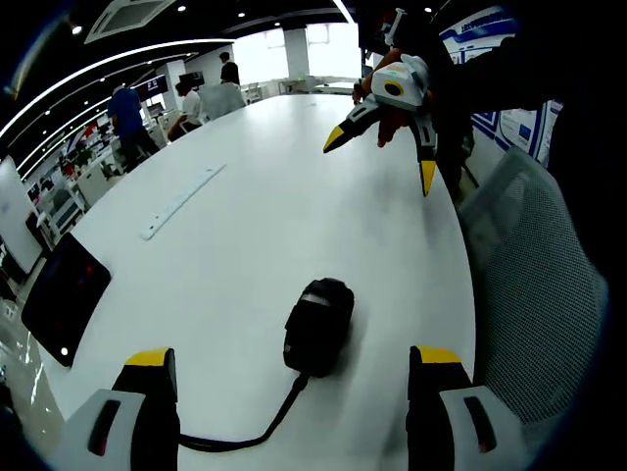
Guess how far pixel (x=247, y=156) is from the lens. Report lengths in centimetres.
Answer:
54.9
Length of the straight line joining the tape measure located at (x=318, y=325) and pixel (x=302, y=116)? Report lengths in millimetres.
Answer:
992
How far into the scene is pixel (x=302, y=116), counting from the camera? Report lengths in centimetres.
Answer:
85.4
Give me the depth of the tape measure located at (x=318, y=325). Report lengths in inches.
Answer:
5.6
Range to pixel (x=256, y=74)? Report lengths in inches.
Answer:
164.0
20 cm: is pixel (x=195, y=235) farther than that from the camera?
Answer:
yes
